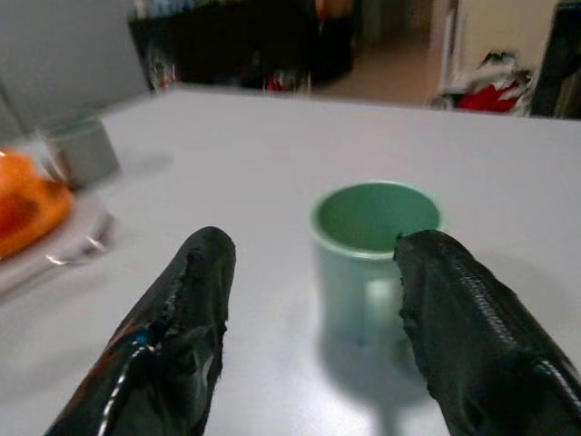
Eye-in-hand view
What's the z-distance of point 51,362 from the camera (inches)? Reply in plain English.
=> The distance from the camera to point 51,362 is 10.5 inches.
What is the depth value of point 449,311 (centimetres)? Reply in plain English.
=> Point 449,311 has a depth from the camera of 7.1 centimetres.
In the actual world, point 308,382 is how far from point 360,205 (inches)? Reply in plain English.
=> The actual distance between point 308,382 and point 360,205 is close to 4.6 inches.
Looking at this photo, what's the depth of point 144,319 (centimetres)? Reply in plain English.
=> The distance between the lens and point 144,319 is 6.2 centimetres.
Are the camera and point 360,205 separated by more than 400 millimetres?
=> nope
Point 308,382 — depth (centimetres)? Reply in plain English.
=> Seen from the camera, point 308,382 lies at a depth of 22.2 centimetres.
